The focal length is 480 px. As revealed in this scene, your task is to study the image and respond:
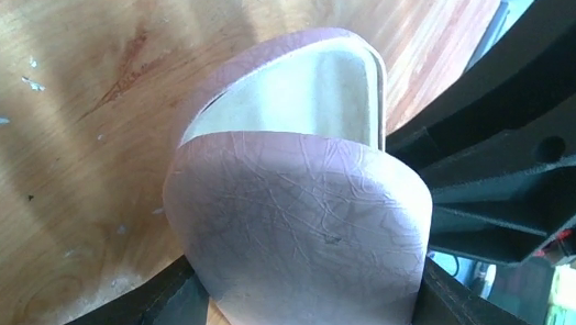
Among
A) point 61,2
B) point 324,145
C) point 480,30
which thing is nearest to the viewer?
point 324,145

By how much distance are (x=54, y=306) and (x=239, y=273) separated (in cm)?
5.2

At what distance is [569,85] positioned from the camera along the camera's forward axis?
6.18 inches

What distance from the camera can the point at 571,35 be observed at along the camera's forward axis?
147 millimetres

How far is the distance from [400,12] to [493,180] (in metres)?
0.171

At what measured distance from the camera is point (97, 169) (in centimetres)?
12.6

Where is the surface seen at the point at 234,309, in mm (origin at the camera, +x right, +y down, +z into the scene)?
(-14, 38, 121)

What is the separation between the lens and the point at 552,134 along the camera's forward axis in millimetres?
139

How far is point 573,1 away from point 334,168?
111 mm

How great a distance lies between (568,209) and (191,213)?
12.9 cm

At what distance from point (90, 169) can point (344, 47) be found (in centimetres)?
7.1

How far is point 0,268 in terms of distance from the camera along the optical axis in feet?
0.355

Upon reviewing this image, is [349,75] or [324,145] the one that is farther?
[349,75]

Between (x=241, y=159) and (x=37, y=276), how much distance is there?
6.5 cm

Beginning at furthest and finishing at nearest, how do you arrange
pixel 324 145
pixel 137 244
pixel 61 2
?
1. pixel 137 244
2. pixel 61 2
3. pixel 324 145

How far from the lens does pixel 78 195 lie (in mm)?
123

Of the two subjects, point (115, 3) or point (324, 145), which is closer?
point (324, 145)

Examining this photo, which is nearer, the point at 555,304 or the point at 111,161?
the point at 111,161

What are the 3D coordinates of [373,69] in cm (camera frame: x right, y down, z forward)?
(2.2, -2.4, 12.3)

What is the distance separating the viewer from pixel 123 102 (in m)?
0.129

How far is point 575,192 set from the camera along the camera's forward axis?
15.4cm

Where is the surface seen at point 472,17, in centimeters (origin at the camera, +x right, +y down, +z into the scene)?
(17.7, -13.9, 45.4)

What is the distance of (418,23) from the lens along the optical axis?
32.2 cm
